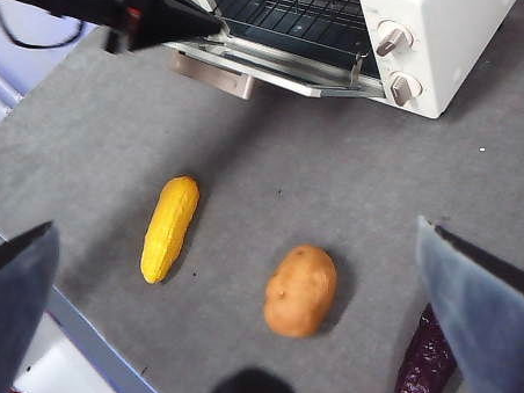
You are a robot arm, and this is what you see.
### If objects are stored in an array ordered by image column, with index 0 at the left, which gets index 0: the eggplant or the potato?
the potato

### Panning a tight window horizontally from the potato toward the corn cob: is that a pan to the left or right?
left

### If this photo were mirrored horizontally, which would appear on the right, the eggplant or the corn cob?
the corn cob

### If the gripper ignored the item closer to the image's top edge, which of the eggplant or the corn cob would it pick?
the eggplant

